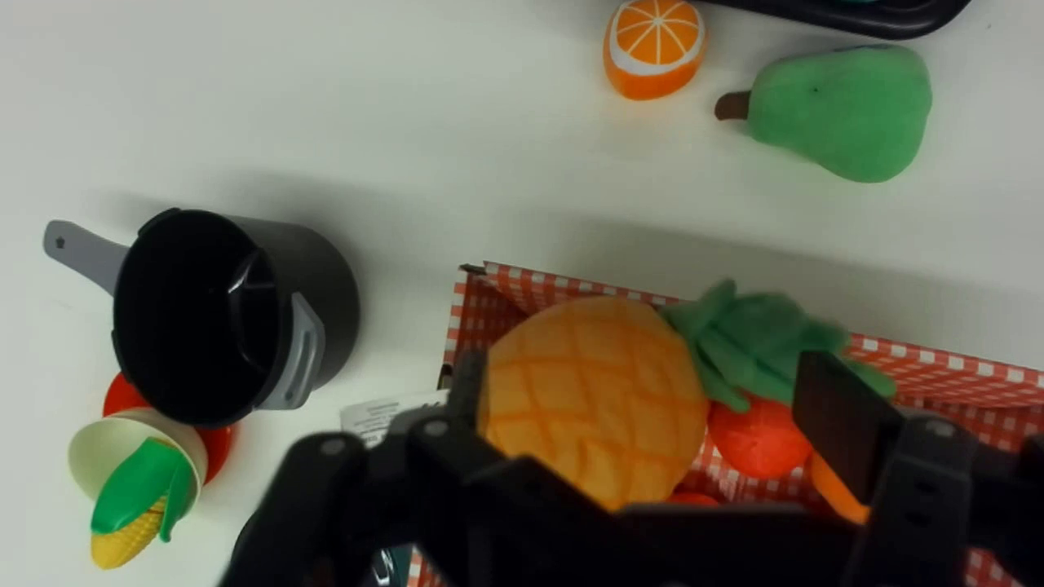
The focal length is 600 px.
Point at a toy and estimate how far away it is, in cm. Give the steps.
Position in the image: (835, 104)
Edge pixels: (768, 66), (923, 134)
Size in pixels = sqrt((923 - 768)**2 + (134 - 66)**2) = 169 px
Real size ~ 8.0 cm
Distance from the camera = focal length * real size / size in pixels = 600 * 8.0 / 169 = 28.4 cm
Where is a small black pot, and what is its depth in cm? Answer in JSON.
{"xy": [233, 290], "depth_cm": 38.9}
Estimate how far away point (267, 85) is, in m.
0.396
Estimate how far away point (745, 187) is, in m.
0.343
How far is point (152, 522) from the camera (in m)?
0.358
